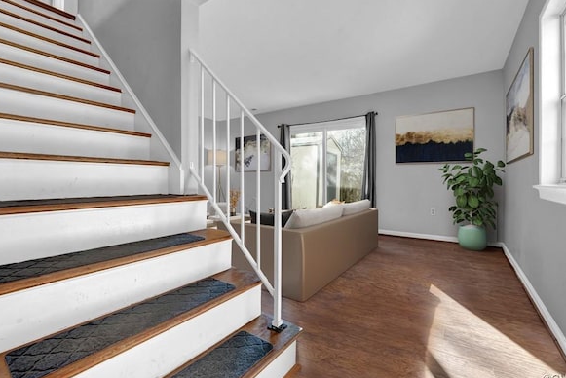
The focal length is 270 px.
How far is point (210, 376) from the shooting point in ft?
3.52

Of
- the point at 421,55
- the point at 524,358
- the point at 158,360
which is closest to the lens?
the point at 158,360

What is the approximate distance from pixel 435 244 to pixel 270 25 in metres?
3.83

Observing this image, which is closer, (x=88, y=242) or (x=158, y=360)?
(x=158, y=360)

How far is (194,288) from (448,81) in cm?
483

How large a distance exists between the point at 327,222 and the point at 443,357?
140 cm

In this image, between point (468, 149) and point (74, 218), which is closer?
point (74, 218)

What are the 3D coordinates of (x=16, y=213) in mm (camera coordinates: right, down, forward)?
(-994, 91, 1054)

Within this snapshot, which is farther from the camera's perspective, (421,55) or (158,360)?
(421,55)

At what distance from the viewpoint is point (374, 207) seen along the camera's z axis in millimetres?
4989

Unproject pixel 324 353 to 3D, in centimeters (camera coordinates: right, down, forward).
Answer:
(24, 93, 157)

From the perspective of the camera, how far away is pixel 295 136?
619 cm

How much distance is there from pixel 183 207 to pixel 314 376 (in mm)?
1156

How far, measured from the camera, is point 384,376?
4.53 feet

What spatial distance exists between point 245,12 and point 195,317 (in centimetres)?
266

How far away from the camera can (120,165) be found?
1672 mm

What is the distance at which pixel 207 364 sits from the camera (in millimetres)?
1136

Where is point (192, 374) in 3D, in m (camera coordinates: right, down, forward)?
(-0.34, 0.71, 1.08)

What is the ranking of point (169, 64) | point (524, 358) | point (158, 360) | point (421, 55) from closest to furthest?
1. point (158, 360)
2. point (524, 358)
3. point (169, 64)
4. point (421, 55)

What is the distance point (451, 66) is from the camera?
12.4 ft

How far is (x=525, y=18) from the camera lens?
2469 millimetres

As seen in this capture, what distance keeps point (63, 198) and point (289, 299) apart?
5.52ft

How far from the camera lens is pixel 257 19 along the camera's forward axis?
2.72 metres
